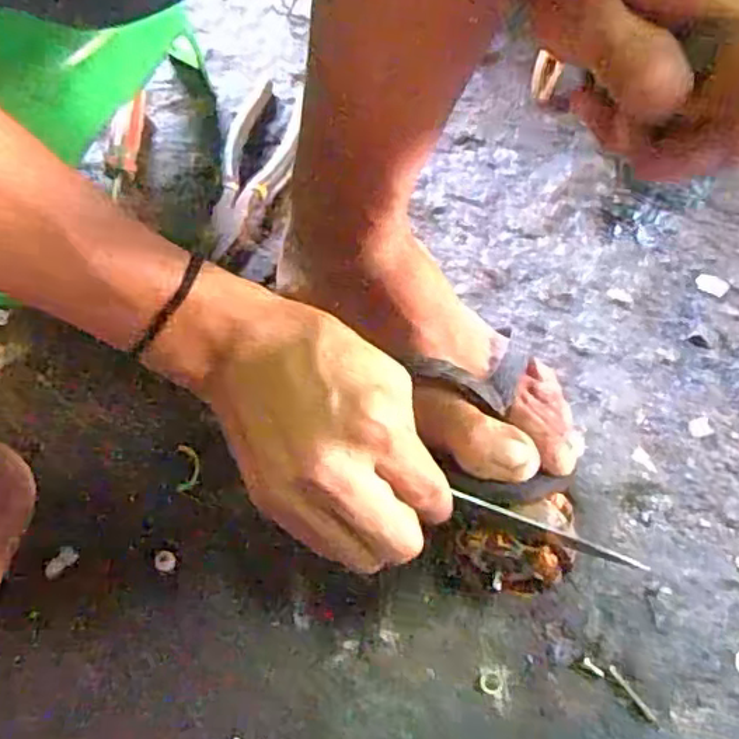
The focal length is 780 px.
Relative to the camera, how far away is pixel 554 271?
543mm

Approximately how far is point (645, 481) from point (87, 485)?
0.328 metres

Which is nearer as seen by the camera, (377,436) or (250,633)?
(377,436)

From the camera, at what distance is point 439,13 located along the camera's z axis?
0.313 meters

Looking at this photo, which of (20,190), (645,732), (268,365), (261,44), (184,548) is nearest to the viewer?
(20,190)

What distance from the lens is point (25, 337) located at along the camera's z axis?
1.711 feet

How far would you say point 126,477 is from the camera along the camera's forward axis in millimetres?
464

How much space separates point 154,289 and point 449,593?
8.82 inches

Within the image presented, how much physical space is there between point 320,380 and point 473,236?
27.6cm

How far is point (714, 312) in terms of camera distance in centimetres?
52.5

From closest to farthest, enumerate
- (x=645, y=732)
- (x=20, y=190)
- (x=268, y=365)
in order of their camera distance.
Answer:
(x=20, y=190)
(x=268, y=365)
(x=645, y=732)

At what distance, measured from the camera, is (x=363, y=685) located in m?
0.403

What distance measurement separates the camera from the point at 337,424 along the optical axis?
0.313 metres

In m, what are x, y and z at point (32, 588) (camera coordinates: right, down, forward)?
(-0.181, 0.119, 0.433)

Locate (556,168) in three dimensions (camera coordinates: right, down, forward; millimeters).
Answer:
(143, -152, 593)

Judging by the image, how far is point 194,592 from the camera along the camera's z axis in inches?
17.08

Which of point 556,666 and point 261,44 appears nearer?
point 556,666

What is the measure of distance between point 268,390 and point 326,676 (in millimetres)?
172

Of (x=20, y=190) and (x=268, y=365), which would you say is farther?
(x=268, y=365)

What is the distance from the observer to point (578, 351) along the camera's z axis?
51.0 centimetres

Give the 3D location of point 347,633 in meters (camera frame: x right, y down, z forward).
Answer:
(-0.011, 0.141, 0.415)

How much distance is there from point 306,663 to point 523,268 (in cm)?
30.0

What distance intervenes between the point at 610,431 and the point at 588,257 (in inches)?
5.43
